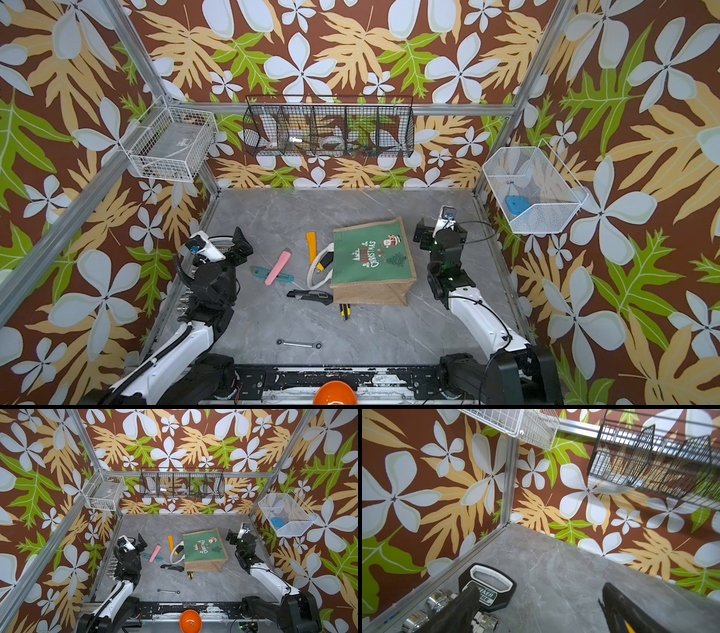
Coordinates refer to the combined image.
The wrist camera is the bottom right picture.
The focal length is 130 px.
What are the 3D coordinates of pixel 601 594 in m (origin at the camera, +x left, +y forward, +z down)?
(-0.175, 0.359, 0.201)

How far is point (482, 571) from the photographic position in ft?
1.051

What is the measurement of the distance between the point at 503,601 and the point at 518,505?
0.394 m

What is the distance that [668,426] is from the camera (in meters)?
0.351

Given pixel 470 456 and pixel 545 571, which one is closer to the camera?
pixel 470 456

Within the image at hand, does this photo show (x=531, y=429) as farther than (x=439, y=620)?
Yes

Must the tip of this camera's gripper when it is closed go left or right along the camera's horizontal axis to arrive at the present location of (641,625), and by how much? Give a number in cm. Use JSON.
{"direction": "right", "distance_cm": 4.9}

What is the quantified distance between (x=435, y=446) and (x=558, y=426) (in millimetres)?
336

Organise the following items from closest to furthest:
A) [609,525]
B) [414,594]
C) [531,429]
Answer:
[531,429], [414,594], [609,525]

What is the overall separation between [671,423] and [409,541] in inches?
27.66

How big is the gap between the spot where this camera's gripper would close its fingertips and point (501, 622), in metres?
0.224

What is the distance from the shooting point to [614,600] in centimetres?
8.1

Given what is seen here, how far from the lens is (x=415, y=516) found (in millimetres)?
253

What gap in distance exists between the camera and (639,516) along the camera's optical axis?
456 mm

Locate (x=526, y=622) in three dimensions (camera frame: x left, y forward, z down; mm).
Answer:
(27, 260, 200)

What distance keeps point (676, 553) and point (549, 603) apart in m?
0.510

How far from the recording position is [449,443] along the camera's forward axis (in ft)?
0.882

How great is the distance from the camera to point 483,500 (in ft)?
1.438

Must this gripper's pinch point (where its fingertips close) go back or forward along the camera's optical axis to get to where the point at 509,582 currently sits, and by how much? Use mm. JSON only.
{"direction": "forward", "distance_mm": 214}

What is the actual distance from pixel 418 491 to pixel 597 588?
49.3cm

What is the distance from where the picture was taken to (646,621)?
61 millimetres

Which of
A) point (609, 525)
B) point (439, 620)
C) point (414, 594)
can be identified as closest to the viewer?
point (439, 620)

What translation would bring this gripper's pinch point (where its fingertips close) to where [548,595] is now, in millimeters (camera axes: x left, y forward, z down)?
(-23, 225, 131)

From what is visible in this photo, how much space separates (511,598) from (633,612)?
0.284 metres

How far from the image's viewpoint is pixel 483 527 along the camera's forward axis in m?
0.493

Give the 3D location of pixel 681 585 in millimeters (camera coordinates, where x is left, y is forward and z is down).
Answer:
(-558, 492, 242)

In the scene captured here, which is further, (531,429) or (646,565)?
(646,565)
